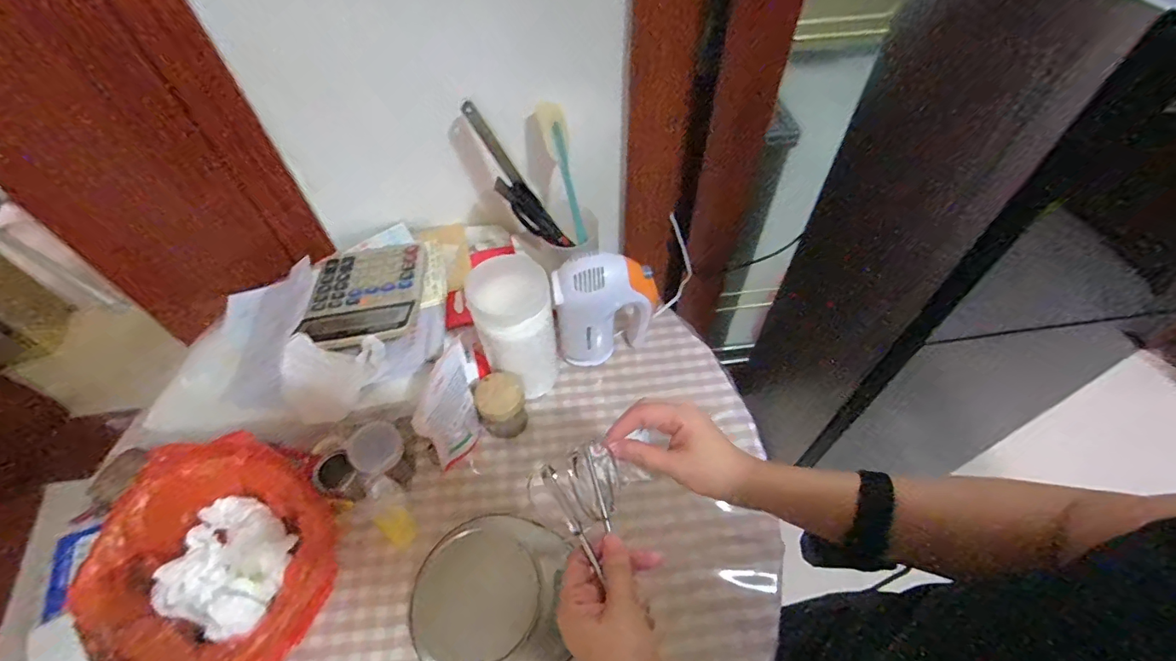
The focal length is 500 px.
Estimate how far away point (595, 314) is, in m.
0.642
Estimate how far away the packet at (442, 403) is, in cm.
63.3
